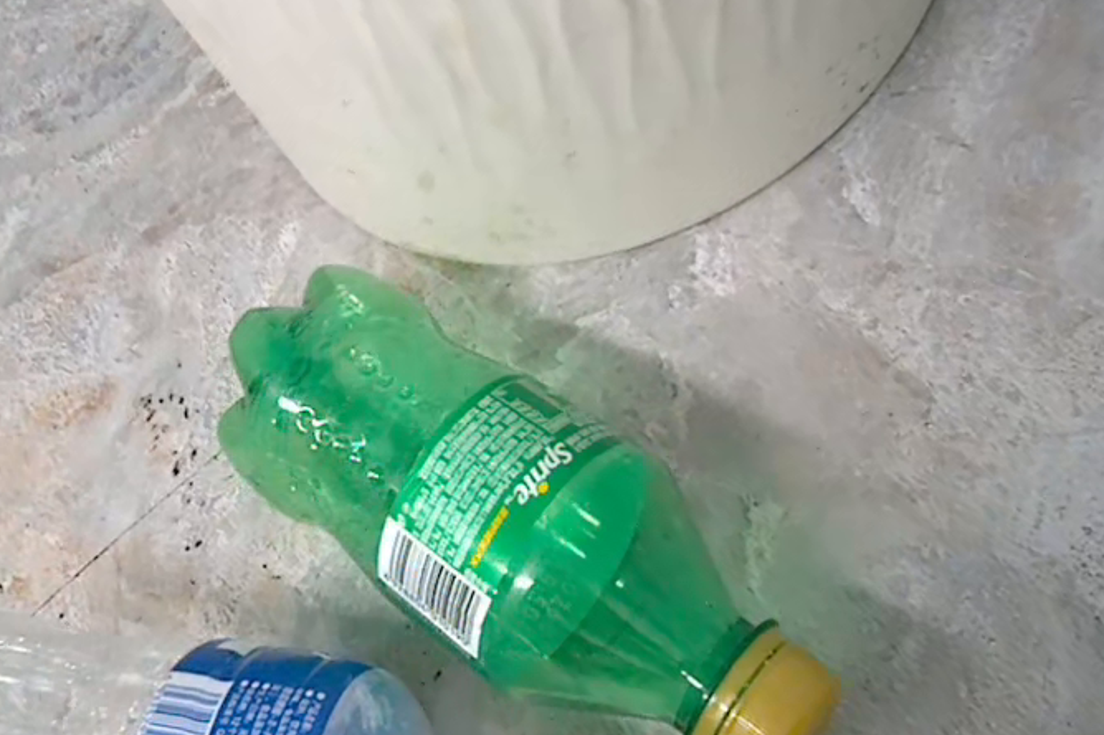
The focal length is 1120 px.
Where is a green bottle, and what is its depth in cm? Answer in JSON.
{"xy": [501, 511], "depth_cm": 23.2}
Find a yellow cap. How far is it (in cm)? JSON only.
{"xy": [766, 717], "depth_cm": 21.6}
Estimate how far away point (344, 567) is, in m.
0.311
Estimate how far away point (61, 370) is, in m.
0.375
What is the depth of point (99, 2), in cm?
43.7
